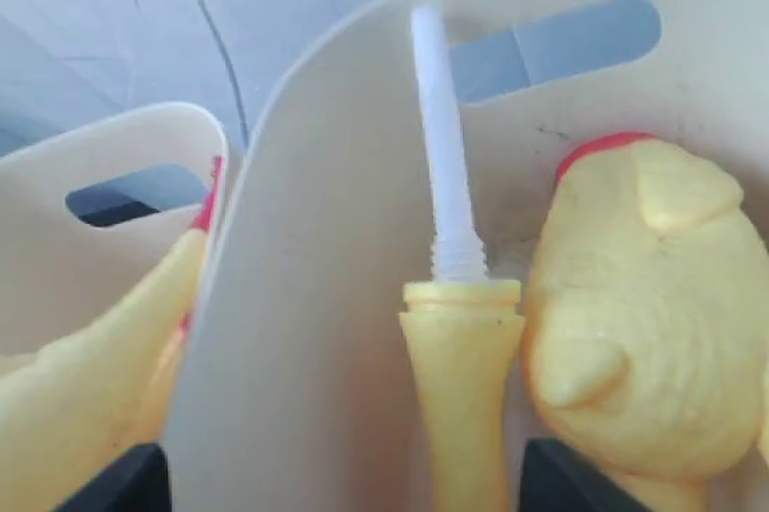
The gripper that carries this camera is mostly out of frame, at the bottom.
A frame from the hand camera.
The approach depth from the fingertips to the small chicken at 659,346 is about 0.077 m.
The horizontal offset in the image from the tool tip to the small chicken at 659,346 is 0.090 m to the right.
